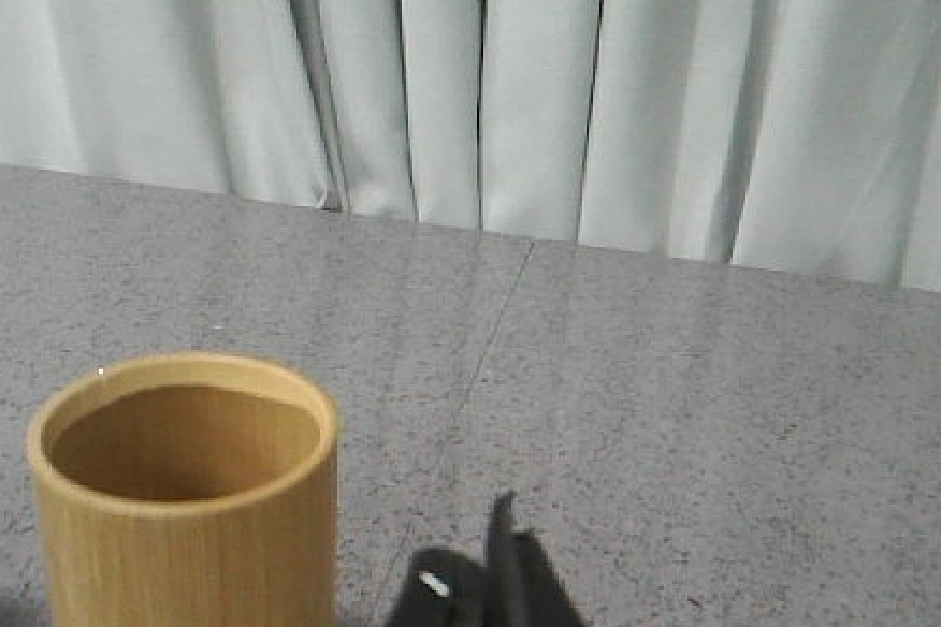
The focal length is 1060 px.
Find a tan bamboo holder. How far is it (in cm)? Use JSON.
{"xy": [181, 467], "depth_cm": 33.4}
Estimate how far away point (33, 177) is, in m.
0.813
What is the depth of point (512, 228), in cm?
76.7
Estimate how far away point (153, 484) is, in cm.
33.0
